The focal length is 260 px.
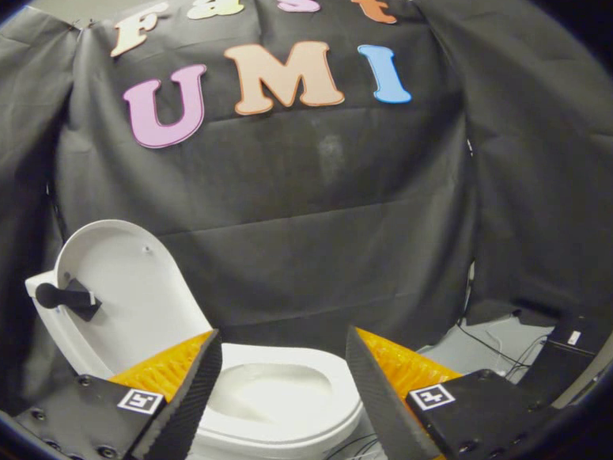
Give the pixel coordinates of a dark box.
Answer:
(565, 340)

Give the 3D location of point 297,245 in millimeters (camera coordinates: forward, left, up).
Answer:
(773, 28, -54)

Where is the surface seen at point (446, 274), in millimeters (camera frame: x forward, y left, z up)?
(855, -525, -185)

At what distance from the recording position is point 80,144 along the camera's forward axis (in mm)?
628

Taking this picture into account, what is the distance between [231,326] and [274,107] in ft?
2.635

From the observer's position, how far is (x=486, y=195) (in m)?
0.833

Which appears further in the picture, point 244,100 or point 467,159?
point 467,159

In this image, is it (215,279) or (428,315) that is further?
(428,315)

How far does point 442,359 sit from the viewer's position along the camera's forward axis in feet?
2.294

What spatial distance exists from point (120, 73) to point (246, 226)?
853 mm

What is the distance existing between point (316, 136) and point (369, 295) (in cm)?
60.8

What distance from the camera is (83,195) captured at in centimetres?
65.6

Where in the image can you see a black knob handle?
(66,298)

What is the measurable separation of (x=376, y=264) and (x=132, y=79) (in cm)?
114.8

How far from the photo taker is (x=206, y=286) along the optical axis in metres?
0.741

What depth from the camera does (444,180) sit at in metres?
0.828

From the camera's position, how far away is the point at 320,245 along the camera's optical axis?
2.575 feet

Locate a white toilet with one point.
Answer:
[281,414]

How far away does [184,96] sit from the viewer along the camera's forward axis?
64.8 centimetres
